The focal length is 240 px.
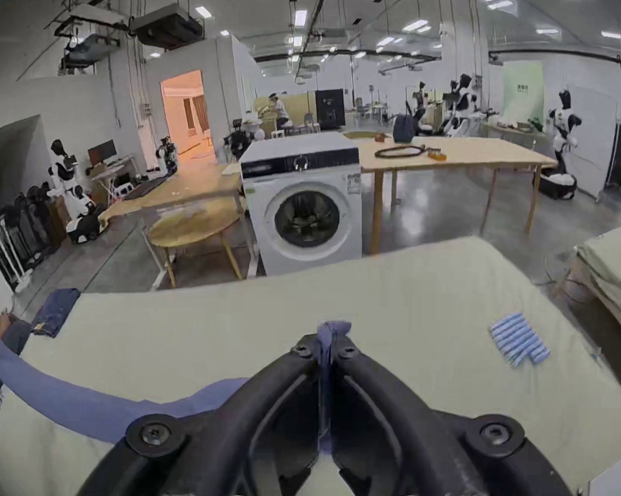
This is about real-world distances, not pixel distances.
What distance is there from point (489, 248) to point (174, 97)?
7106mm

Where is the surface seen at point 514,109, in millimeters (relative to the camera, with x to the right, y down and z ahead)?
(3848, -2585, 2896)

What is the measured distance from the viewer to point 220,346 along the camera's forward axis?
576 mm

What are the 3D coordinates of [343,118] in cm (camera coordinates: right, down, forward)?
(98.2, -395.3, 658.0)

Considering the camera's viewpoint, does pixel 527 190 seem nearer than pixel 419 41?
Yes

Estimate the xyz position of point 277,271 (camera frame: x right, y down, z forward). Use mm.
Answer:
(-198, 139, 1421)

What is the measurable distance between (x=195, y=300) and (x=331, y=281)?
454mm

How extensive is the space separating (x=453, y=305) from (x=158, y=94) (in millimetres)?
6839

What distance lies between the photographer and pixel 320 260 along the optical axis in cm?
139.9

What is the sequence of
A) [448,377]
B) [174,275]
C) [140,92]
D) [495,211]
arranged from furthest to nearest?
[140,92] > [495,211] > [174,275] > [448,377]

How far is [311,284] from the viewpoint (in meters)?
0.73

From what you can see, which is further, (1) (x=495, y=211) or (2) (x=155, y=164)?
(2) (x=155, y=164)

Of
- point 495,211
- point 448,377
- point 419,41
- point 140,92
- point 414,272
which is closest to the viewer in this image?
point 448,377

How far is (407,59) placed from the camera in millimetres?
5277

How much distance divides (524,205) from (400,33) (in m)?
6.61

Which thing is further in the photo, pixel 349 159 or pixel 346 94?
pixel 346 94

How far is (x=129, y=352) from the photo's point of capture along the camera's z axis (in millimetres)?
548

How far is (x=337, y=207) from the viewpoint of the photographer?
125.5 cm

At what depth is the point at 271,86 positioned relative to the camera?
596.6 cm

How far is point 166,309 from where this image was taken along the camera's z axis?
70.0cm

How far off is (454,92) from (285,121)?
431.6 cm

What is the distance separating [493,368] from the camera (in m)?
0.40

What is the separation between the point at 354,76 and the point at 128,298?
7586 mm
